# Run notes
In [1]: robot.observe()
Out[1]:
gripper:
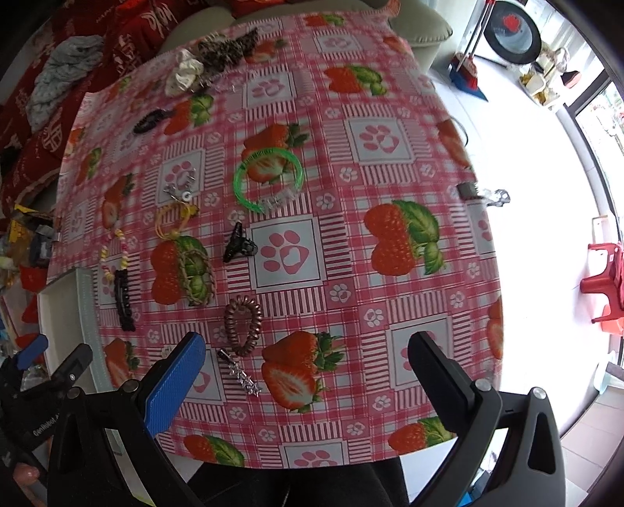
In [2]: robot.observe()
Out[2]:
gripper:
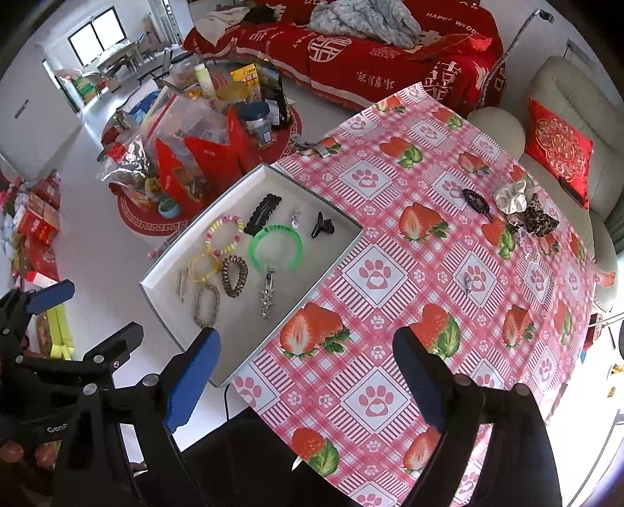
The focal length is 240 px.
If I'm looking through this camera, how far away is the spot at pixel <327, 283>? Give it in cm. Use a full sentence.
Relative to the camera, the spot at pixel <327, 283> sits at a depth of 33.3 centimetres.

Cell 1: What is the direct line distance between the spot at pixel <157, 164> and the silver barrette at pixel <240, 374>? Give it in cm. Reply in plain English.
Straight-line distance, the spot at pixel <157, 164> to the silver barrette at pixel <240, 374>: 29.6 centimetres.

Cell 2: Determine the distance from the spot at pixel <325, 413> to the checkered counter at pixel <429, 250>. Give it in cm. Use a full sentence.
The distance of the spot at pixel <325, 413> from the checkered counter at pixel <429, 250> is about 28.2 centimetres.

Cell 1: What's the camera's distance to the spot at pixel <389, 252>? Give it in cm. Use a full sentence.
Judging by eye, the spot at pixel <389, 252> is 23.1 centimetres from the camera.

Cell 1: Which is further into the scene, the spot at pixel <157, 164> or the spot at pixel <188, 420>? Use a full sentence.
Between the spot at pixel <157, 164> and the spot at pixel <188, 420>, the one lying at greater depth is the spot at pixel <157, 164>.

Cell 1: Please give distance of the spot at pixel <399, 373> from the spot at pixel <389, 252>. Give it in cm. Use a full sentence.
The spot at pixel <399, 373> and the spot at pixel <389, 252> are 12.5 centimetres apart.

